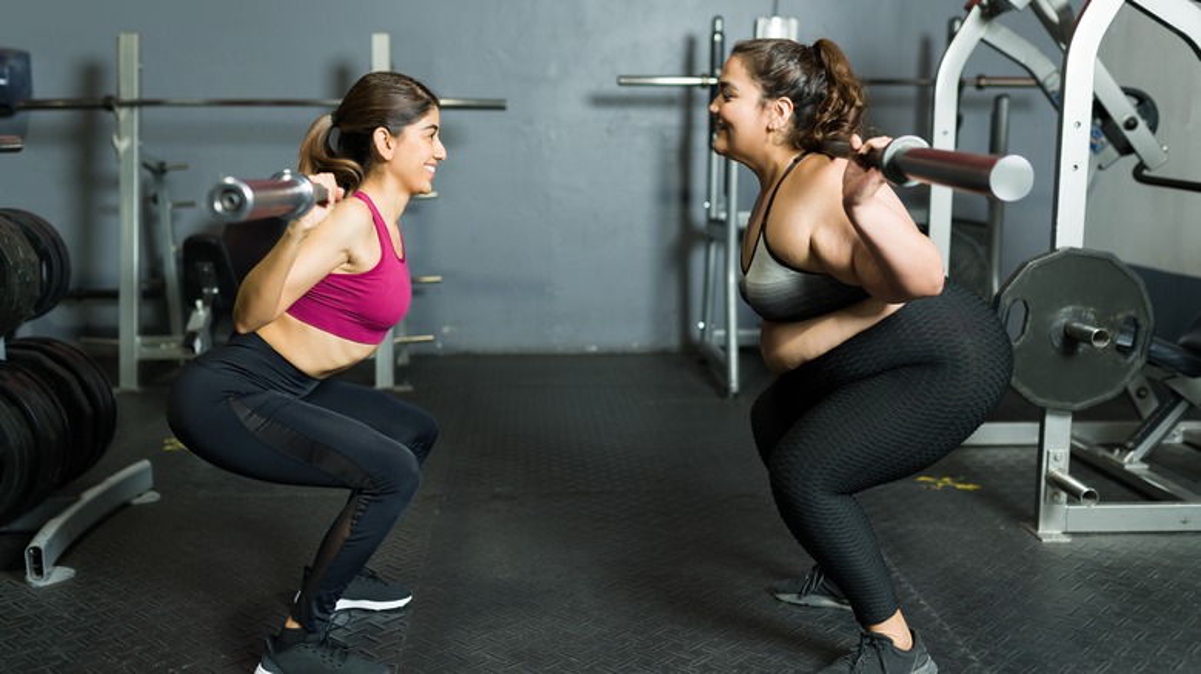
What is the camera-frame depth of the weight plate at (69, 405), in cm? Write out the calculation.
Edge pixels: (21, 340), (77, 478)
Physical size across the line of sight ≈ 34.4 cm
Size in the image = sqrt((77 - 21)^2 + (478 - 340)^2) = 149 px
Focal length ≈ 1180 px
Depth = focal length * physical size / size in the image = 1180 * 34.4 / 149 = 272.4 cm
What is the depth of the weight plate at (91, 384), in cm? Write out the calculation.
Edge pixels: (26, 336), (89, 469)
Physical size across the line of sight ≈ 35.4 cm
Size in the image = sqrt((89 - 26)^2 + (469 - 336)^2) = 147 px
Depth = focal length * physical size / size in the image = 1180 * 35.4 / 147 = 284.2 cm
